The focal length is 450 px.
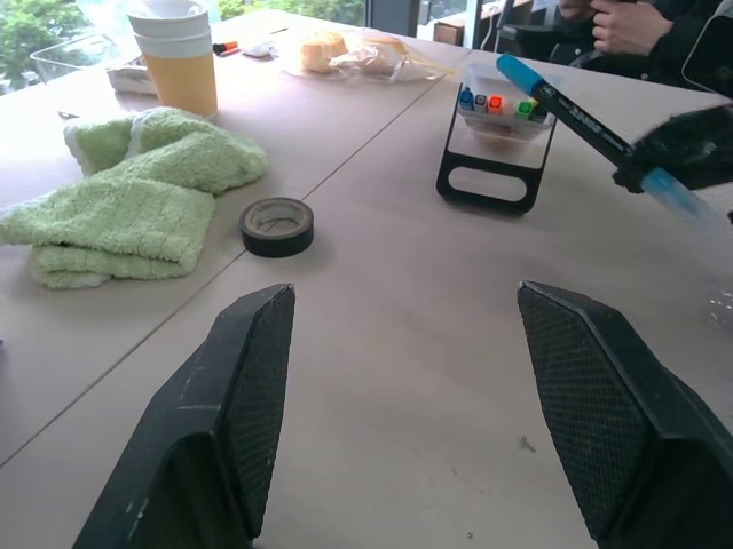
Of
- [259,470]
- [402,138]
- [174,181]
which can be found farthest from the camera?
[402,138]

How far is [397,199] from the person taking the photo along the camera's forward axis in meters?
0.357

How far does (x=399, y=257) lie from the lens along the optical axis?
0.302 metres

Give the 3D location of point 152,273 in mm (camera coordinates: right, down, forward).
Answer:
(-129, -1, 272)

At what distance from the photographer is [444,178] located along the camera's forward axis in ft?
1.149

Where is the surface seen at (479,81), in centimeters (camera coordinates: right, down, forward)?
(8.8, -15.0, 34.8)

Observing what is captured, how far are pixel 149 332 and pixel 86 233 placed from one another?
72 mm

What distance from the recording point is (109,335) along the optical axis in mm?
241

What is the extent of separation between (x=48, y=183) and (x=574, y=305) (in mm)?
394

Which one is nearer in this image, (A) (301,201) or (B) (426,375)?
(B) (426,375)

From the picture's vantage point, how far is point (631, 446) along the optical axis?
0.061m

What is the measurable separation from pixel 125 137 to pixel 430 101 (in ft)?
1.045

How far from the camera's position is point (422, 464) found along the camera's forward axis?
195 mm

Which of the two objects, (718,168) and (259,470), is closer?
(259,470)

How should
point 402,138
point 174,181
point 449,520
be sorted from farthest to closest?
1. point 402,138
2. point 174,181
3. point 449,520

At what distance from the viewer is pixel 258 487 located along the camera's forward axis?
0.070 metres

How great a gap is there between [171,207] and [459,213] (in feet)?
0.671

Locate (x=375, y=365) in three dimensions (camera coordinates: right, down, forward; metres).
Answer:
(0.005, 0.047, 0.234)

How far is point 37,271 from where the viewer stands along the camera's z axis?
26.6 centimetres

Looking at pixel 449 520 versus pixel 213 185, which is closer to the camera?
pixel 449 520

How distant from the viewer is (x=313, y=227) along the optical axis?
30.9 centimetres

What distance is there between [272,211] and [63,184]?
0.558 feet

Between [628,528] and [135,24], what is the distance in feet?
1.562
